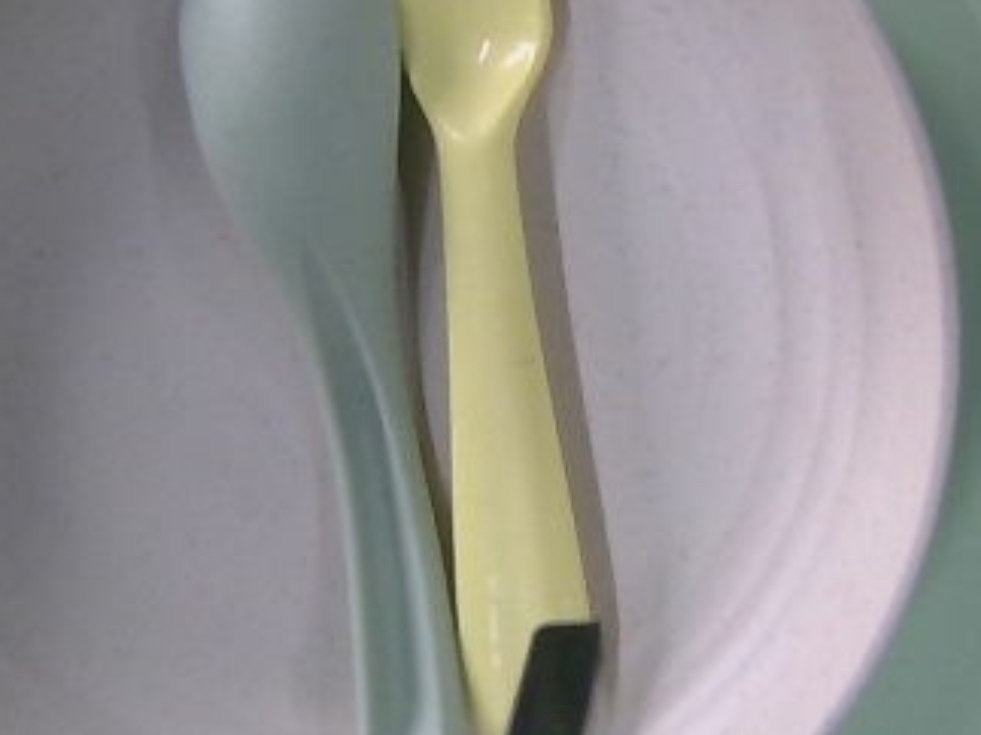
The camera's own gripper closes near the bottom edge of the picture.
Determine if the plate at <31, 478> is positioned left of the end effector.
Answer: yes
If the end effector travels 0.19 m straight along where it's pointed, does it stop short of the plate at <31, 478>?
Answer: no
